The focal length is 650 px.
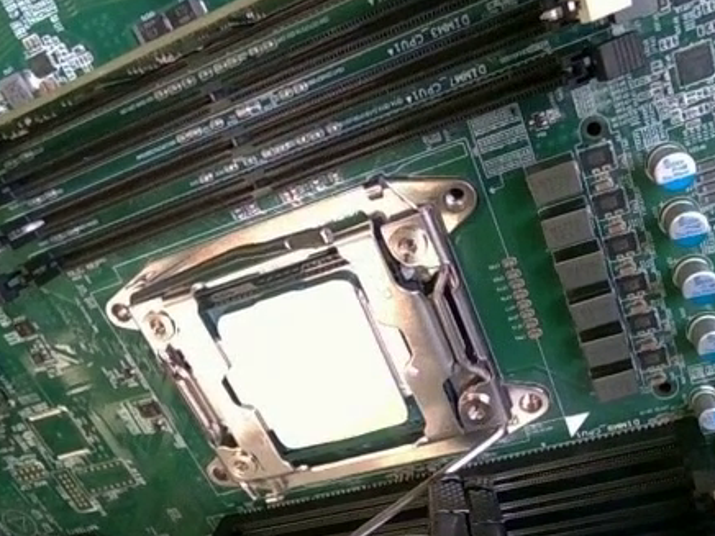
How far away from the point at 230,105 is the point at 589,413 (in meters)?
0.113

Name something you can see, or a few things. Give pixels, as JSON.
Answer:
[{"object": "wire lever", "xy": [392, 510]}]

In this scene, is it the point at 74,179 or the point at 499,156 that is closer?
the point at 499,156

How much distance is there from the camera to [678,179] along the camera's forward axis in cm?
12.3

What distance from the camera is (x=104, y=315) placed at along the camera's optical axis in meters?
0.179

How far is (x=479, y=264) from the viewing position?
14.8 cm

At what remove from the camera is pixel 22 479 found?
213 mm

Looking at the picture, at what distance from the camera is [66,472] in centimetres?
20.7

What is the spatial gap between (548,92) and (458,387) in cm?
7.2

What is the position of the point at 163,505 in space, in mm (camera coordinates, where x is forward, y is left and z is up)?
(204, 61, -75)

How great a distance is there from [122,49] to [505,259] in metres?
0.097

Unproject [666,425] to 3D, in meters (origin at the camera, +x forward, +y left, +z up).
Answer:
(0.153, -0.077, -0.039)

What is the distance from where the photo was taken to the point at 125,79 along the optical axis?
0.143 meters

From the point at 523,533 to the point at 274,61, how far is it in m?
0.136

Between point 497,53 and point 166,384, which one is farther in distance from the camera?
point 166,384

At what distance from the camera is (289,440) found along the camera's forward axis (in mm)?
171

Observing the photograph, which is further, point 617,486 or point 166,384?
point 166,384

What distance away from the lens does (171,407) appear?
0.187m
